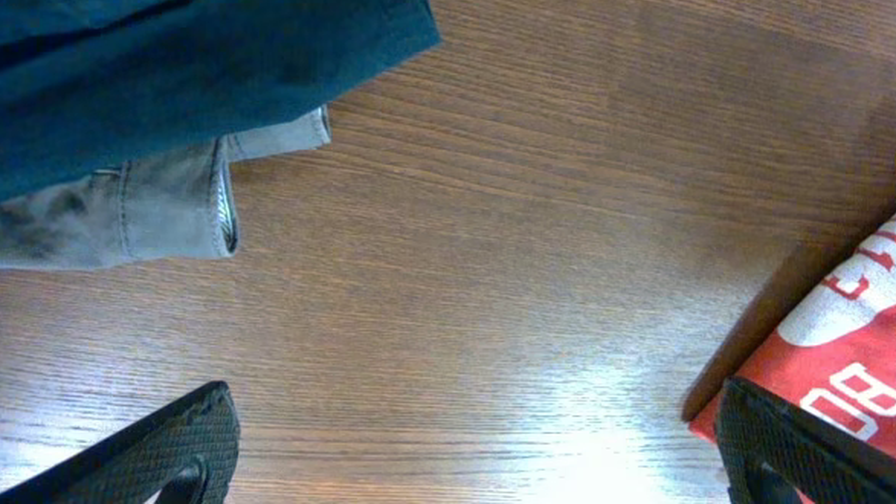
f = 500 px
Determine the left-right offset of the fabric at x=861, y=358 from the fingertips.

right: 0.213 metres

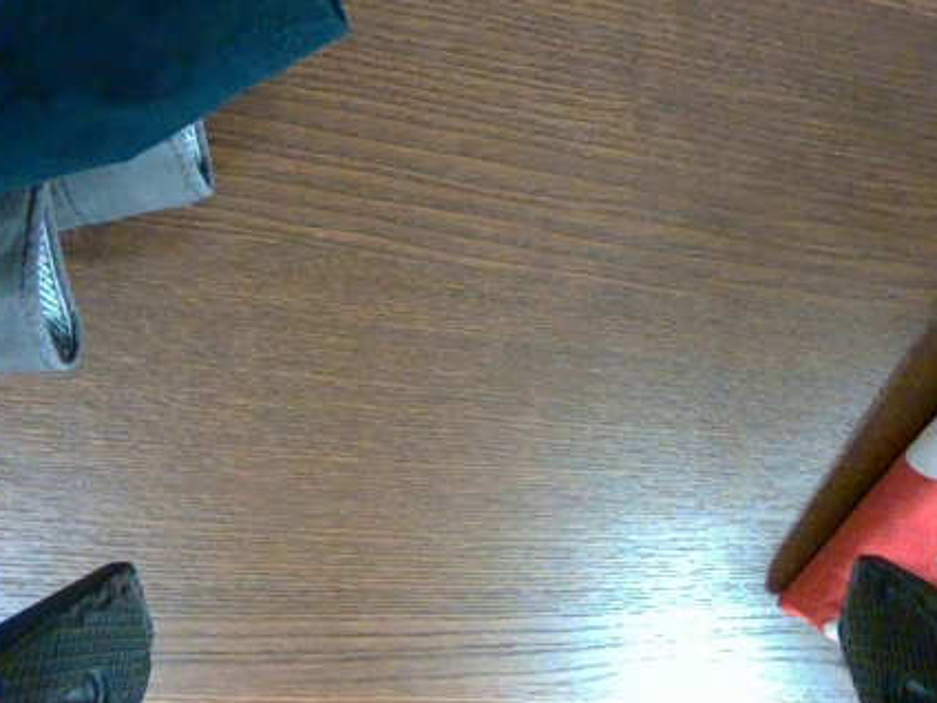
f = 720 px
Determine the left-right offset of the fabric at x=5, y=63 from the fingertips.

left: 0.103 metres

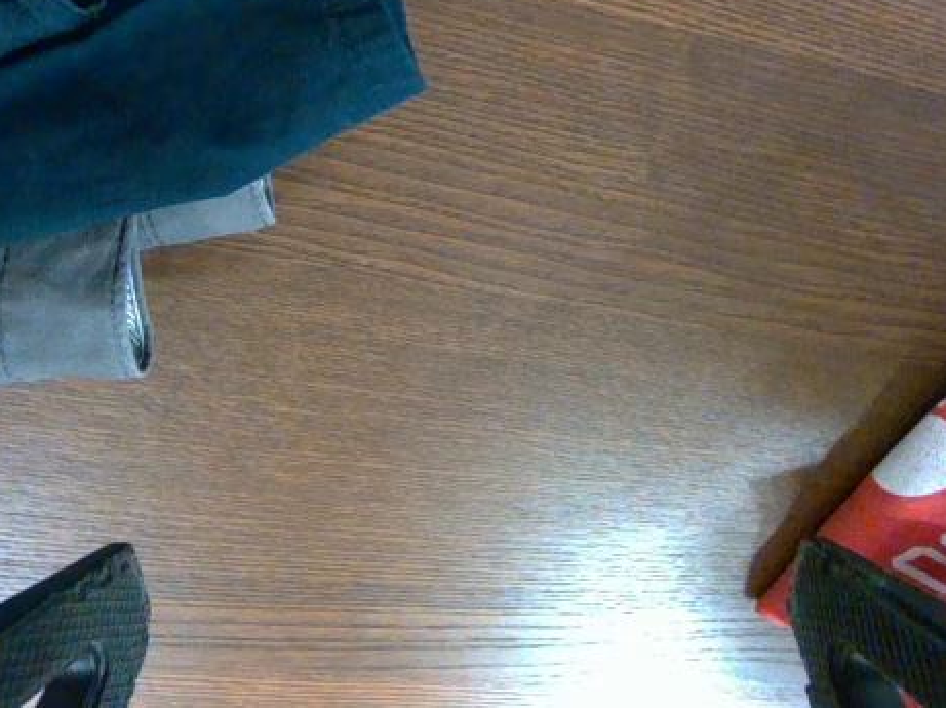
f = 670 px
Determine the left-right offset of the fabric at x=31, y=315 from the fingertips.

left: 0.121 metres

